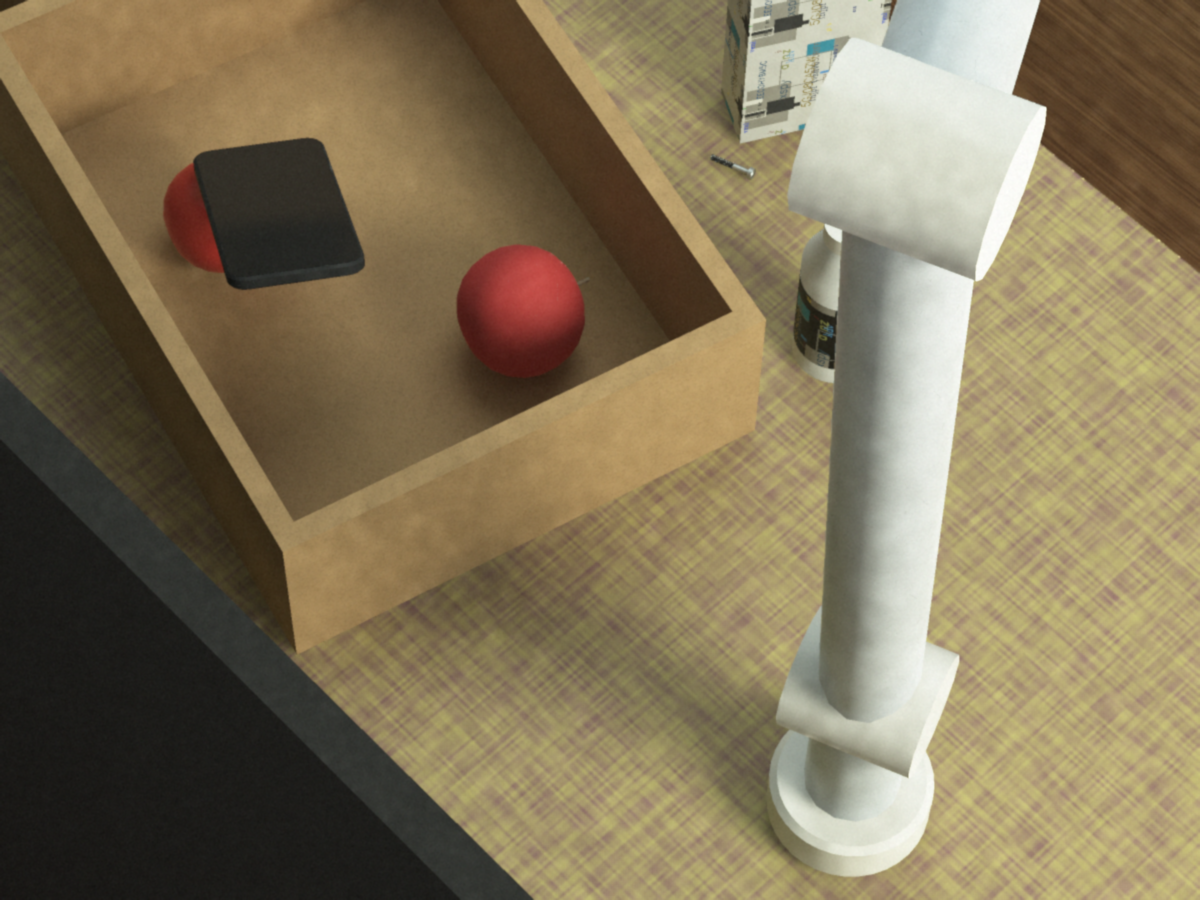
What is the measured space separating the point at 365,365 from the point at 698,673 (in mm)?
278

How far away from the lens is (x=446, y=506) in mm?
1904

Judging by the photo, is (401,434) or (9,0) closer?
(401,434)

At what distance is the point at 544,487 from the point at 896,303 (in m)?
0.65

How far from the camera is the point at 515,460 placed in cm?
190.3

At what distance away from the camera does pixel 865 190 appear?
124.3 centimetres

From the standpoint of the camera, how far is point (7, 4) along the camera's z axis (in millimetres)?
2527

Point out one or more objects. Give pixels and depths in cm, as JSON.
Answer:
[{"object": "phone", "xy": [277, 214], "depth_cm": 196.4}]

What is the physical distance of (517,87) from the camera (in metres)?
2.11

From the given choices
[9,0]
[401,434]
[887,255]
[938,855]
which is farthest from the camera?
[9,0]

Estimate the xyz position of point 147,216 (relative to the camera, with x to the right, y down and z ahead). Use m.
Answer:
(-0.273, -0.141, 2.096)

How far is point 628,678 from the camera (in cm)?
194.6

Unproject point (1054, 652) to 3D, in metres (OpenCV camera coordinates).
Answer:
(0.256, 0.114, 1.958)

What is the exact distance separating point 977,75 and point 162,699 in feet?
1.46

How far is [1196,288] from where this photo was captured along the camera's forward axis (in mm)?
2083

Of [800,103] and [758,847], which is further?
[800,103]

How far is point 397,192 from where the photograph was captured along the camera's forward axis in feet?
6.91

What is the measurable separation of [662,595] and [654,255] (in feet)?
0.65
